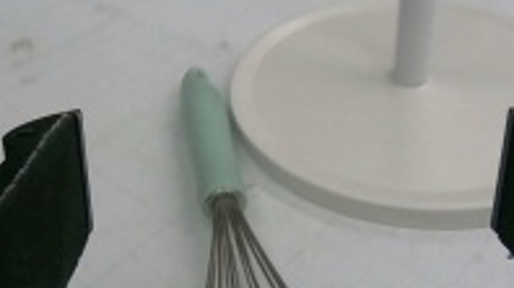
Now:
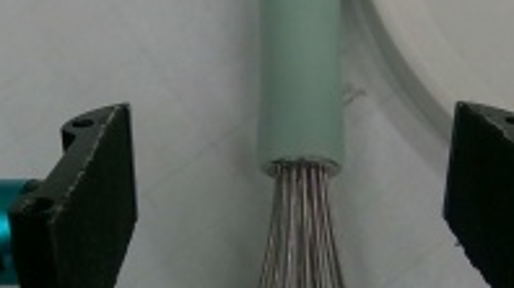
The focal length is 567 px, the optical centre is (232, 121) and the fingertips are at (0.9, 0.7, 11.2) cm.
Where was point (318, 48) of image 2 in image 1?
[222, 151]
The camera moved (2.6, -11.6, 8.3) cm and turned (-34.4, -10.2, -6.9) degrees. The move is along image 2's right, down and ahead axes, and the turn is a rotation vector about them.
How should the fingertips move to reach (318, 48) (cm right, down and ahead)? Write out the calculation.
In image 1: (222, 151)
Lens distortion: small
Corrected for the turn = (222, 151) rotated by (34.4, 10.2, 6.9) degrees = (354, -222)
Shift in y = -222 - 48 = -270 px
Pixels from centre = -222 - 121 = -343 px
Depth = (focal length · move down - pixels from centre · move ahead) / shift = (567 · (-11.6) - (-343) · 8.3) / (-270) = (-6577.2 - (-2846.9)) / (-270) = -3730.3 / (-270) = 13.8 cm
Right of the camera = (x - centre x) · depth / focal length = (318 - 232) · 13.8 / 567 = 2.1 cm
Down from the camera = (y - centre y) · depth / focal length = (48 - 121) · 13.8 / 567 = -1.8 cm
Offset = (right, down, depth) - fingertips = (2.1, -1.8, 13.8) - (0.9, 0.7, 11.2) = (1.2, -2.5, 2.6) cm
If I closed now, would that point be between the fingertips? no
